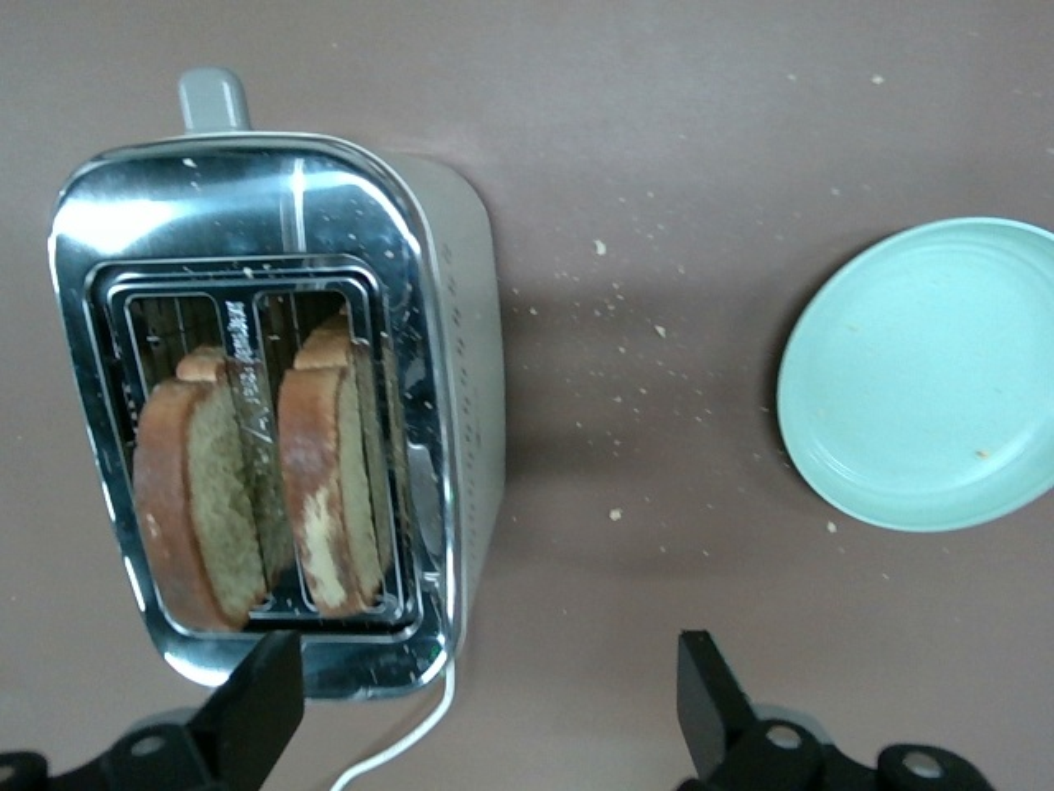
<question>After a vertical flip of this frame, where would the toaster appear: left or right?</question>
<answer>left</answer>
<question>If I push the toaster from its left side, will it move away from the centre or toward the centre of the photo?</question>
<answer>toward the centre</answer>
